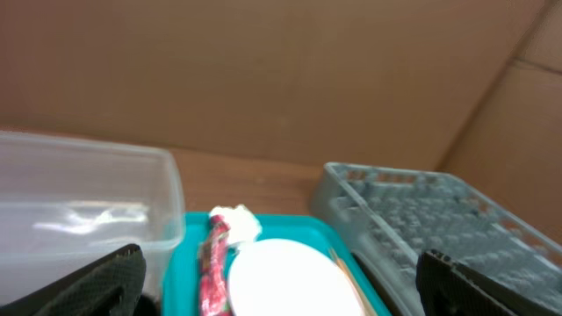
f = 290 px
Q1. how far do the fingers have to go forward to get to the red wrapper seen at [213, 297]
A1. ~0.157m.

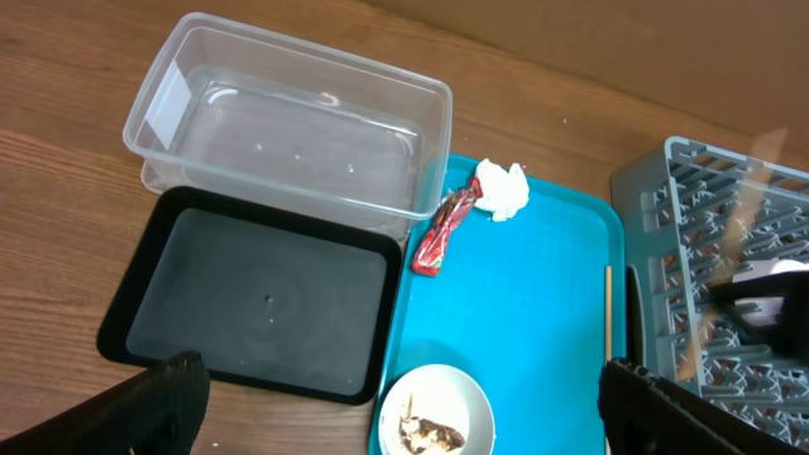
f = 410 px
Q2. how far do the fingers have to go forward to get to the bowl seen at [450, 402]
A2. ~0.245m.

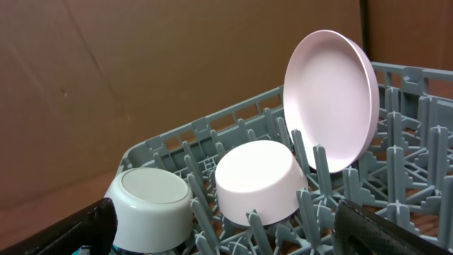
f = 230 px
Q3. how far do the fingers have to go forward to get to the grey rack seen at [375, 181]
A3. ~0.163m.

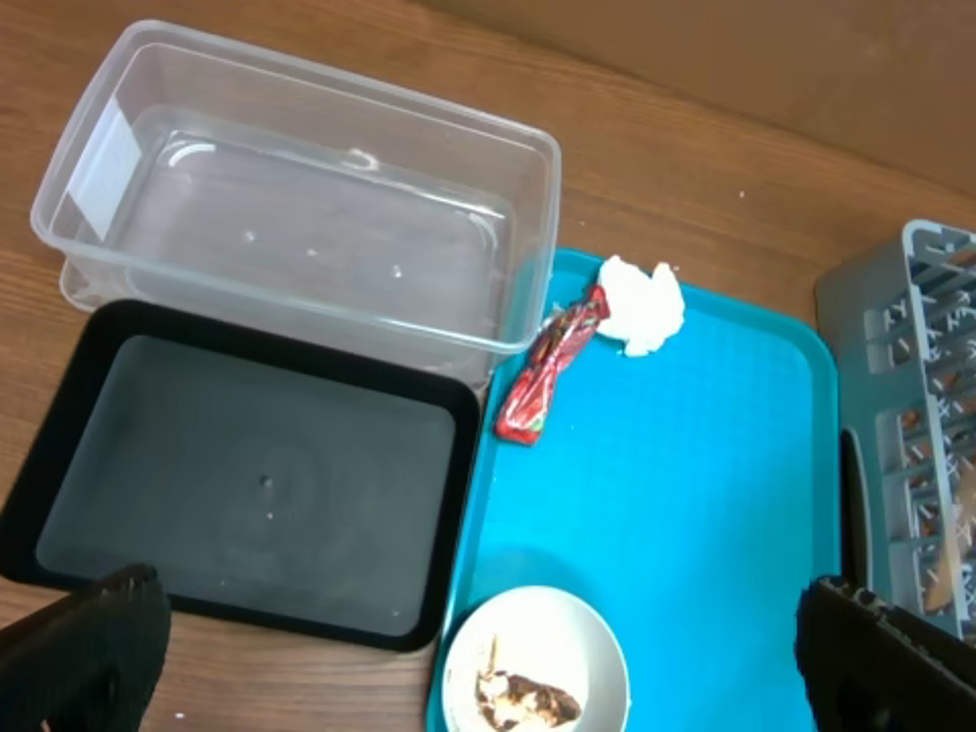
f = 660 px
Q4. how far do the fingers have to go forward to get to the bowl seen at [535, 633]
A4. ~0.250m.

